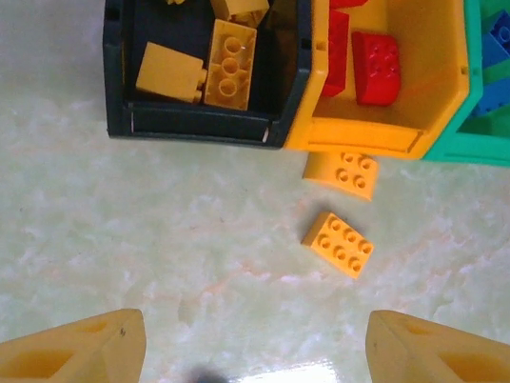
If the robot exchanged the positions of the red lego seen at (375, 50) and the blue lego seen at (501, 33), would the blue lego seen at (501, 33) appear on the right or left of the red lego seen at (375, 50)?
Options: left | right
left

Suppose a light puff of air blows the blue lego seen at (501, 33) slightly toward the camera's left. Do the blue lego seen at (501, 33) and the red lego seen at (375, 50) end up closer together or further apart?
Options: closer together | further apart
closer together

